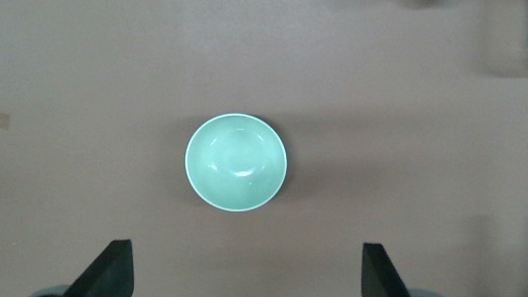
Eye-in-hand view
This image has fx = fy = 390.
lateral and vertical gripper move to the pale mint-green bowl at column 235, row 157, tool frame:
Left: 4.5 centimeters; down: 5.5 centimeters.
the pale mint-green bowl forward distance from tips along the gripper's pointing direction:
39.4 centimeters.
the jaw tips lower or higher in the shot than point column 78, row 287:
Higher.
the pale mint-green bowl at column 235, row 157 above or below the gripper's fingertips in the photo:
Above.
